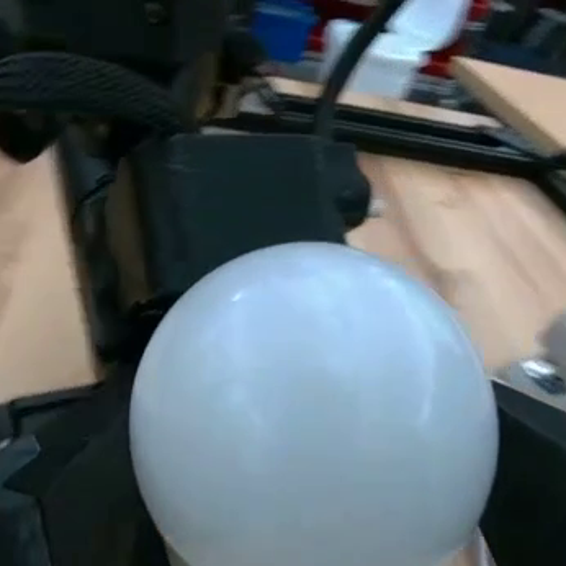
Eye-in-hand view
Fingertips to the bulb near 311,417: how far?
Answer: 4.0 cm
